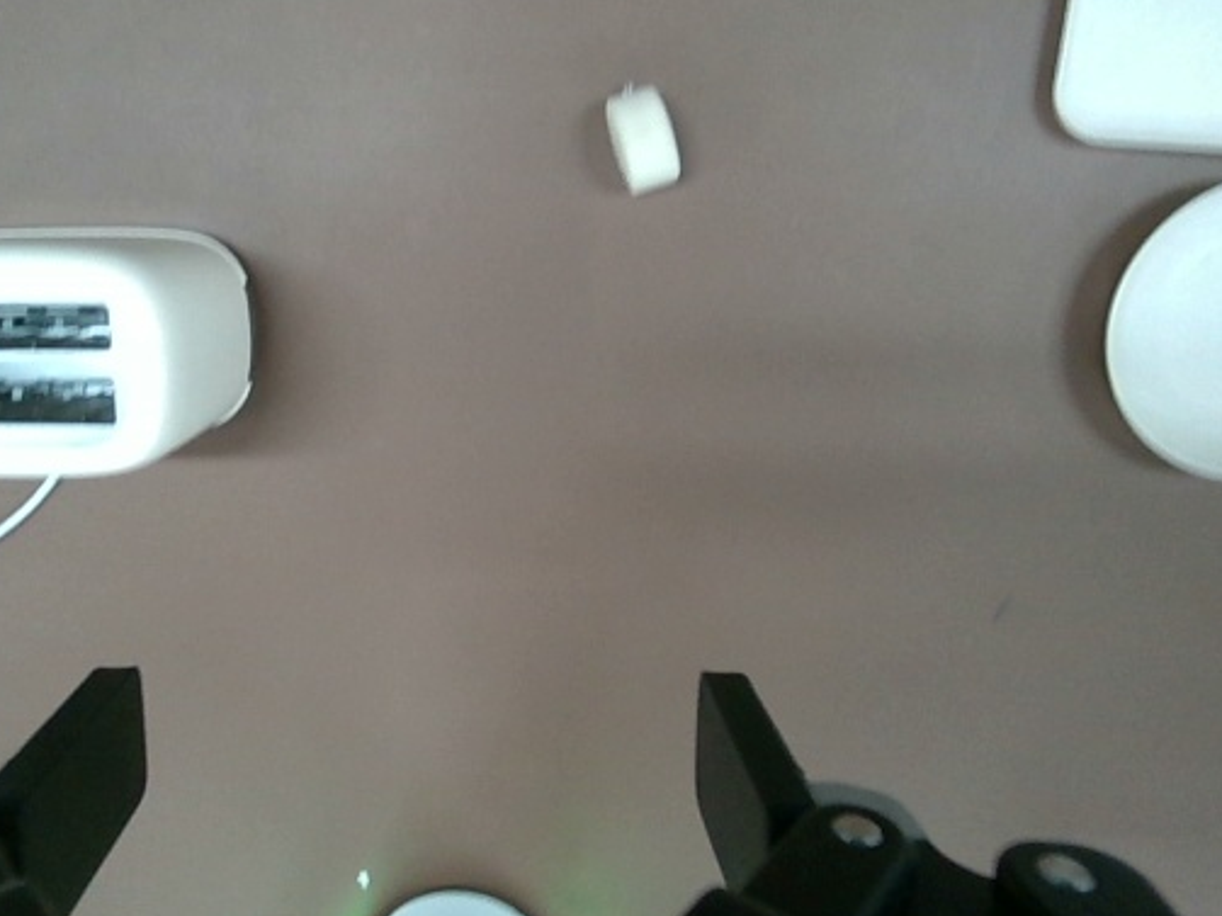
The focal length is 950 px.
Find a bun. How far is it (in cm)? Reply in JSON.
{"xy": [645, 139], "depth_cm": 58.5}
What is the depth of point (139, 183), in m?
0.643
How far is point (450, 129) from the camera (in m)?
0.627
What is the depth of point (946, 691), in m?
0.676
